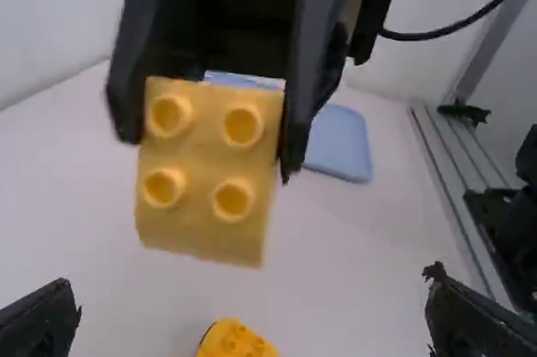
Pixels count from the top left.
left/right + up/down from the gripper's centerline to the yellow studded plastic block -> left: 0.4 inches, up: 1.4 inches
